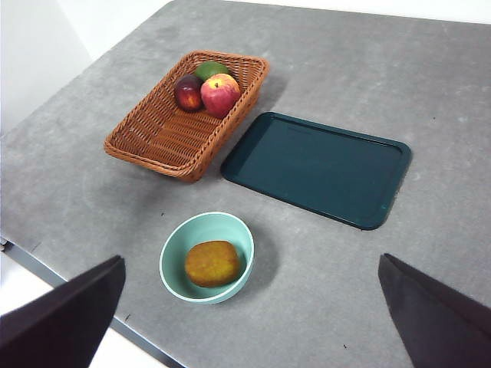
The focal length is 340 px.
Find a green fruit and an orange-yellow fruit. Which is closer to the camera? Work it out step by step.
Green fruit: pixel (209, 70), depth ≈ 64.7 cm
Orange-yellow fruit: pixel (212, 263), depth ≈ 42.8 cm
Comparison: 42.8 < 64.7
Closer to the camera: orange-yellow fruit
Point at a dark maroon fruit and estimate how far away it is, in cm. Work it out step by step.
Location: (188, 93)
Edge pixels: (187, 75), (189, 111)
Span in pixels = √((189 - 187)² + (111 - 75)²) = 36 px
Physical span ≈ 6.5 cm
Distance from the camera = focal length · physical span / span in pixels = 340 · 6.5 / 36 = 61.4 cm
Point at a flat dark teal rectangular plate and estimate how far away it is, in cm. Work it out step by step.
Location: (316, 166)
Edge pixels: (241, 136), (396, 191)
Span in pixels = √((396 - 241)² + (191 - 136)²) = 164 px
Physical span ≈ 26.9 cm
Distance from the camera = focal length · physical span / span in pixels = 340 · 26.9 / 164 = 55.8 cm
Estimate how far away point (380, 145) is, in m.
0.540
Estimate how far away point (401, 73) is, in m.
0.634
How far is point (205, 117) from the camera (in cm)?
65.3
